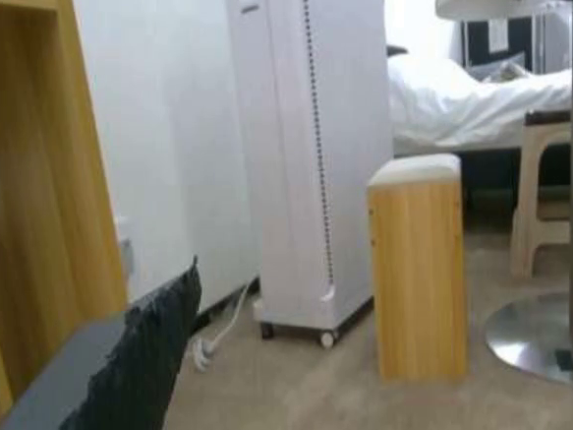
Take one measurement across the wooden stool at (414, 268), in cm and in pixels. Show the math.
Physical size ≈ 22.7 cm
Edges: (372, 271), (464, 266)
Size in pixels = √((464 - 372)² + (271 - 266)²) = 92 px
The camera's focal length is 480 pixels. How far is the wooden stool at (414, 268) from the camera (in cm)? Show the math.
Depth = focal length · physical size / size in pixels = 480 · 22.7 / 92 = 118.4 cm
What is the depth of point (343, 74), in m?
1.41
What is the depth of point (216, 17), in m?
1.79
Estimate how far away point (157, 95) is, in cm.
156.0
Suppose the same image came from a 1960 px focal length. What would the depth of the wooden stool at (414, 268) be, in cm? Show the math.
Depth = focal length · physical size / size in pixels = 1960 · 22.7 / 92 = 483.6 cm
